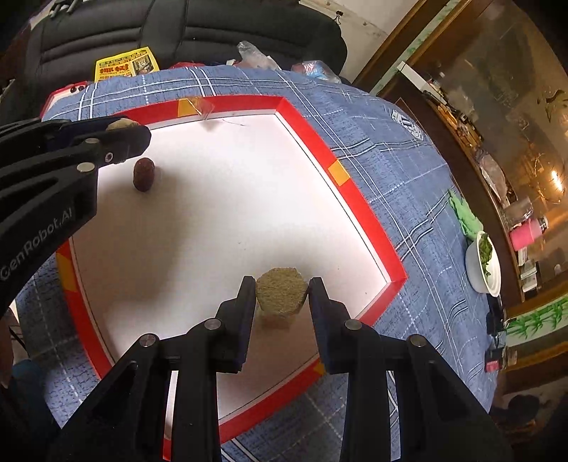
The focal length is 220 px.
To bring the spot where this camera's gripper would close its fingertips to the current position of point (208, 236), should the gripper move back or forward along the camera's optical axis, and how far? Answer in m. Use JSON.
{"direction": "forward", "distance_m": 0.025}

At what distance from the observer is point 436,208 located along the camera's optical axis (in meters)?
0.35

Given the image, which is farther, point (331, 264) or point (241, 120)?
point (241, 120)

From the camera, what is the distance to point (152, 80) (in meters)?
0.18

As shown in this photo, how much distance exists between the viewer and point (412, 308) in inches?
8.45

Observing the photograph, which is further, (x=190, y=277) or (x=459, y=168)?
(x=459, y=168)

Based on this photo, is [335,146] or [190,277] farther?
[335,146]

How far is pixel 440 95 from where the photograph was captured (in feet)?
2.15

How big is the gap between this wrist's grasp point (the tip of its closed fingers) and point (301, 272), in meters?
0.05

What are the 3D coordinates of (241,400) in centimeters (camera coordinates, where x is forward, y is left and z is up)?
(11.6, 2.7, -11.6)

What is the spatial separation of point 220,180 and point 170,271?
88 millimetres

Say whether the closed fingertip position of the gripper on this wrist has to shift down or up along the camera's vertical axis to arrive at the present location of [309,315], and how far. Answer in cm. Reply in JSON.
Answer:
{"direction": "down", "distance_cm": 2.9}

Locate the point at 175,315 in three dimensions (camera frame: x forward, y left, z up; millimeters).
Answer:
(123, 69, -54)

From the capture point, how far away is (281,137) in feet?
0.77

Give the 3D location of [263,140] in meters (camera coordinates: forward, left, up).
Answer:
(0.221, 0.018, 0.098)

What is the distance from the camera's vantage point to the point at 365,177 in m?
0.28

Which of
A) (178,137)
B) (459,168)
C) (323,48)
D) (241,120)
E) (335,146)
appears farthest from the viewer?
(323,48)

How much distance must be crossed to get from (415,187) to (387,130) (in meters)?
0.15

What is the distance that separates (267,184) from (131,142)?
0.13 m

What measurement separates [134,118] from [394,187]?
1.101 ft

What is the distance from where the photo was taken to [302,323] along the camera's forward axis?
157 mm

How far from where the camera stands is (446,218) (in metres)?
0.36

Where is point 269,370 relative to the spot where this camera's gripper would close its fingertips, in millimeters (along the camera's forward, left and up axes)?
(4, 9, -61)

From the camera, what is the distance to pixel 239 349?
0.222 ft

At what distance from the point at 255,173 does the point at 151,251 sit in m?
0.12

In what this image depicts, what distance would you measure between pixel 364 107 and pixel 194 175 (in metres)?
0.40

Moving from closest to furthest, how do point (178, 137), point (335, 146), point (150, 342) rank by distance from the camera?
1. point (150, 342)
2. point (178, 137)
3. point (335, 146)
